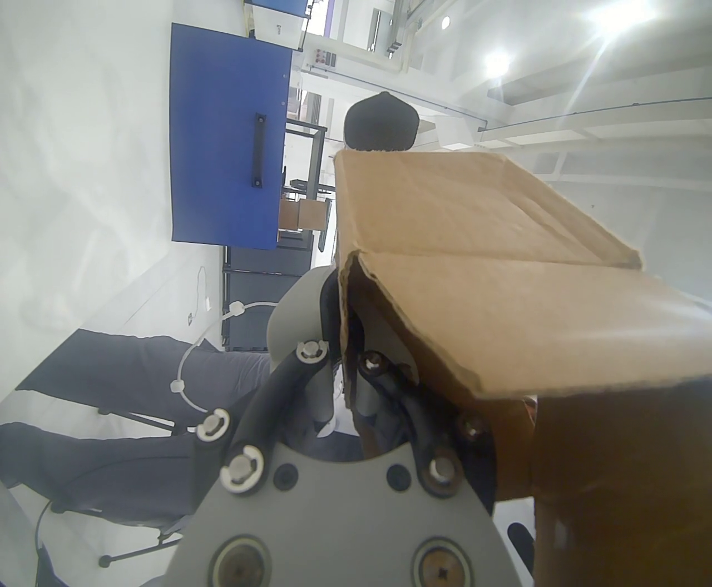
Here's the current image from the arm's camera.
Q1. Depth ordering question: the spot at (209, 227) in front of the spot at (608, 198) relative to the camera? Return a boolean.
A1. true

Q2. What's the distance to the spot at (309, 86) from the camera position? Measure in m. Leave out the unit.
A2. 4.89

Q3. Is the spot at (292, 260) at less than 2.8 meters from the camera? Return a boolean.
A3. false

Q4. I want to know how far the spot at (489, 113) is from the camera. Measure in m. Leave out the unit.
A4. 5.04

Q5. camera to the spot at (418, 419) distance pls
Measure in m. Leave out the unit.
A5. 0.07

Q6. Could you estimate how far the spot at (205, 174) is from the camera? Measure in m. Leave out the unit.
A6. 0.50

